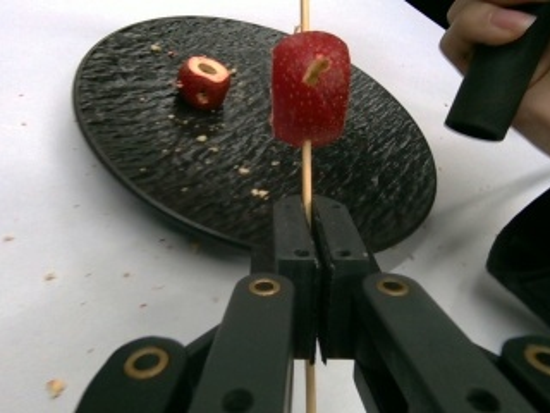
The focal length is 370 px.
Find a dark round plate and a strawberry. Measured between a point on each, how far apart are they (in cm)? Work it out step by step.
Dark round plate: pixel (203, 164), depth ≈ 18.6 cm
Strawberry: pixel (203, 76), depth ≈ 20.4 cm
Offset in the image plane ≈ 5.0 cm
Depth offset = 20.4 - 18.6 = 1.8 cm
Straight-line distance = √(offset in the image plane² + depth offset²) = √(5.0² + 1.8²) = 5.3 cm
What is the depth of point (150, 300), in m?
0.145
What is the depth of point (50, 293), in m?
0.136
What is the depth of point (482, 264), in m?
0.215
